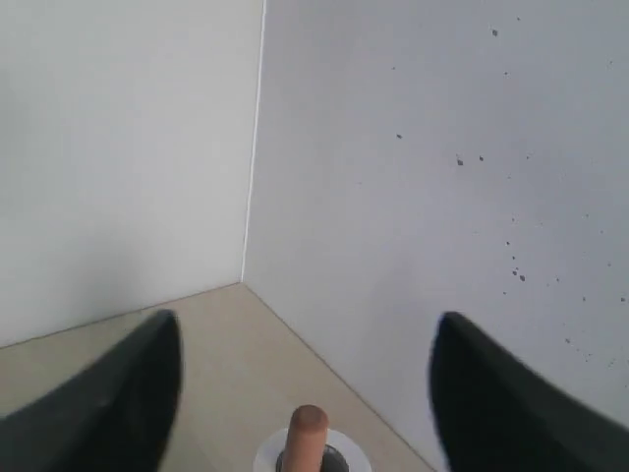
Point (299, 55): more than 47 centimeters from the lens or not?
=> Yes
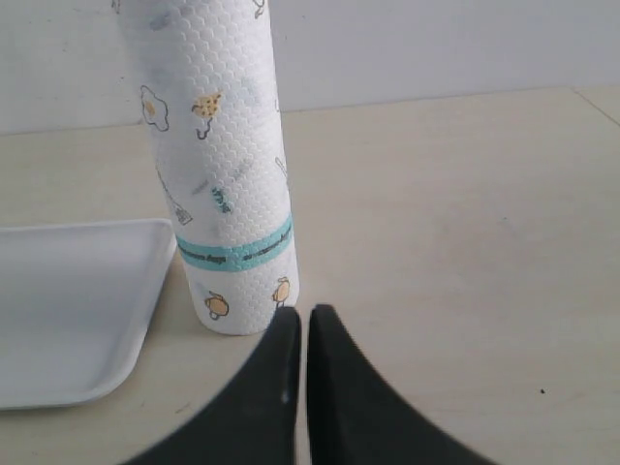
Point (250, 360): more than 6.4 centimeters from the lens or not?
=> Yes
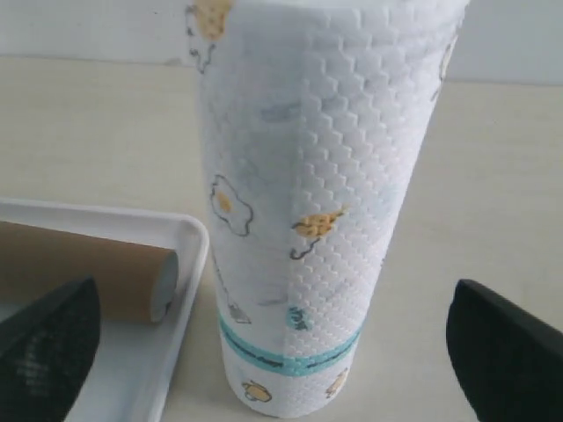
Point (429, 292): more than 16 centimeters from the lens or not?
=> Yes
